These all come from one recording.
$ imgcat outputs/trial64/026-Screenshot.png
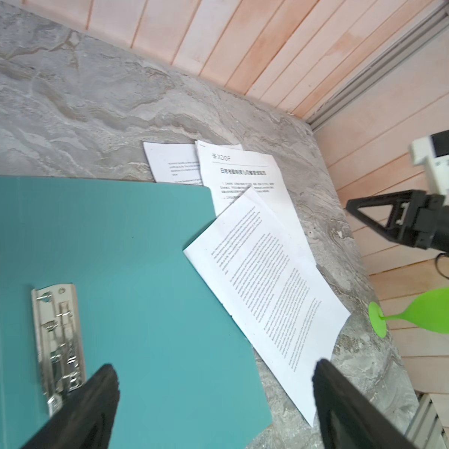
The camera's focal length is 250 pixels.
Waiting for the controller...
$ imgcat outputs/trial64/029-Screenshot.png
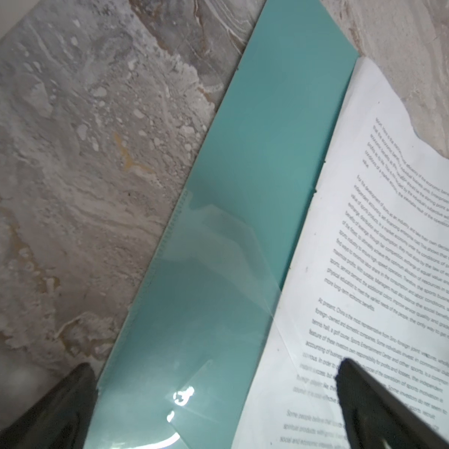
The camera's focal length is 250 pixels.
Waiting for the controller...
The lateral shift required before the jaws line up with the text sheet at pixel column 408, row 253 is 6.4 in right.
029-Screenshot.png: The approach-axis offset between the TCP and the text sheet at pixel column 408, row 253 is 4.5 in.
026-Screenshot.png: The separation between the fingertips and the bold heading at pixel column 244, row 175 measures 15.6 in.
